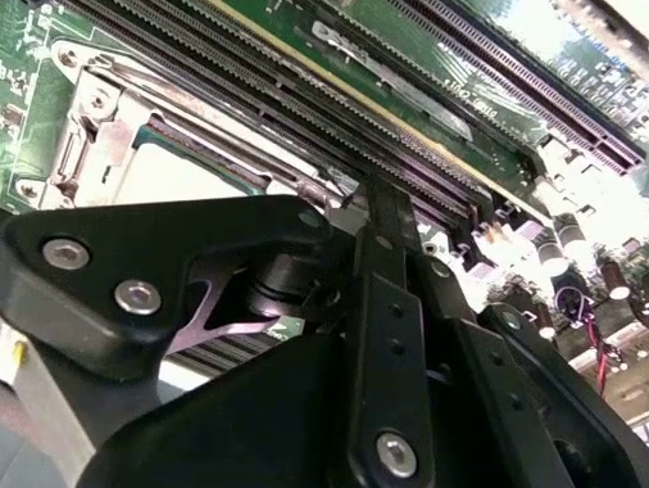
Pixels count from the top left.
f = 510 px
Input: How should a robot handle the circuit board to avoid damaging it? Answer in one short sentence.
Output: Hold it gently by its edges and avoid pressing on the components or slots.
Input: depth from camera for point (393,181)
In centimetres, please.
Output: 15.9
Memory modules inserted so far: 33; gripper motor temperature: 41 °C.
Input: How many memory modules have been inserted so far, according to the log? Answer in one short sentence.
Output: So far, 33 memory modules have been inserted.
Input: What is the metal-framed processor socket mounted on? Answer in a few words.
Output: On the green circuit board
Input: Estimate the distance between the camera and the cpu @ (185,175). In centimetres, please.
Output: 15.8
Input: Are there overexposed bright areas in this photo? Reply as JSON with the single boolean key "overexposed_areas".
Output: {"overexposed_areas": true}
Input: Has point (235,218) got more than 20 cm of space between it and the camera? Return a boolean.
Output: False
Input: Checking: how far is point (497,174) from my camera right now, in centimetres?
Output: 12.5
